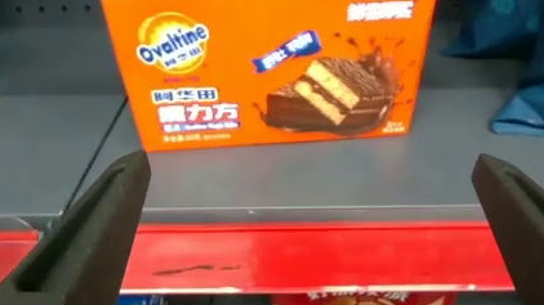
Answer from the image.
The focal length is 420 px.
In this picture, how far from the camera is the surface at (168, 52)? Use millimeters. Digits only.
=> 273
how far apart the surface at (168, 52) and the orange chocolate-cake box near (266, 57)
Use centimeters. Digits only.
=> 6.2
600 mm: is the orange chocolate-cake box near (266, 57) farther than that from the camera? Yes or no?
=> no
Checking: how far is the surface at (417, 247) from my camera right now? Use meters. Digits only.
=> 0.251
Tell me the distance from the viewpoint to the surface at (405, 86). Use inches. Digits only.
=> 11.6
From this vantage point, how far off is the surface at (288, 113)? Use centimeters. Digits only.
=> 30.3
